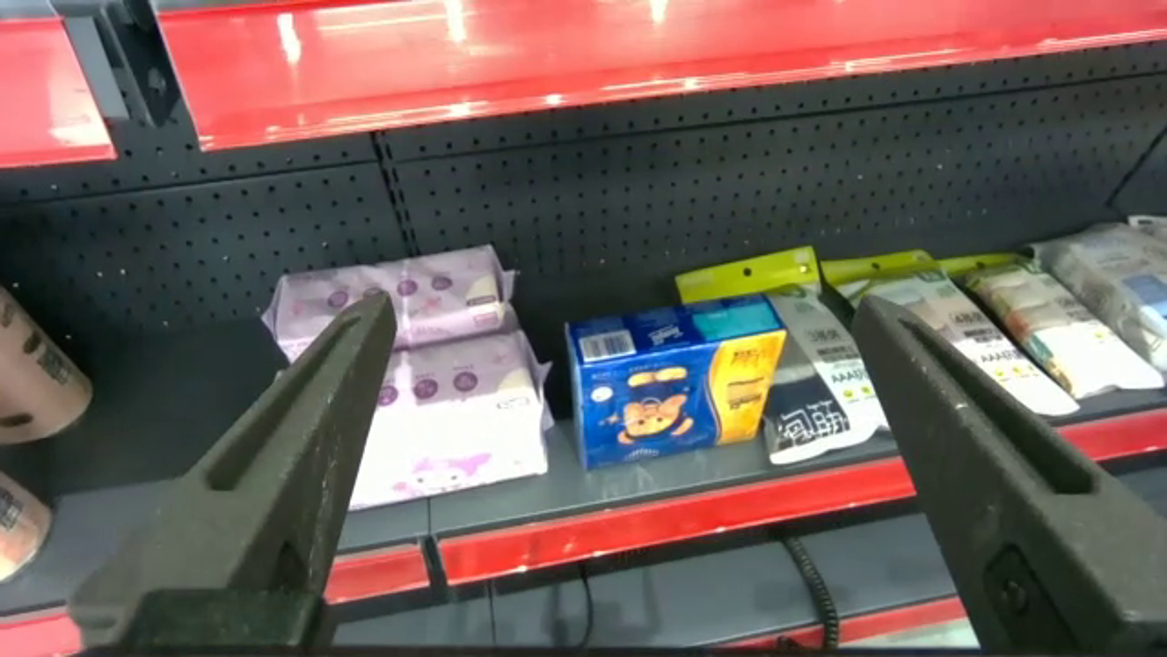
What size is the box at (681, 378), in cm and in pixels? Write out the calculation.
True size ≈ 16.1 cm
Edges: (575, 396), (777, 362)
Apparent size = √((777 − 575)² + (396 − 362)²) = 205 px
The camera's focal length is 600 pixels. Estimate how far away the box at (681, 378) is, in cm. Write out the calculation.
Depth = focal length × true size ÷ apparent size = 600 × 16.1 ÷ 205 = 47.1 cm
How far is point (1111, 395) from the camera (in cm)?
57.7
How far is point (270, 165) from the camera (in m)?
0.574
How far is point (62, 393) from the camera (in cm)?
57.3
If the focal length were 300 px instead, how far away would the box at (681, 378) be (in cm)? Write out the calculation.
Depth = focal length × true size ÷ apparent size = 300 × 16.1 ÷ 205 = 23.6 cm
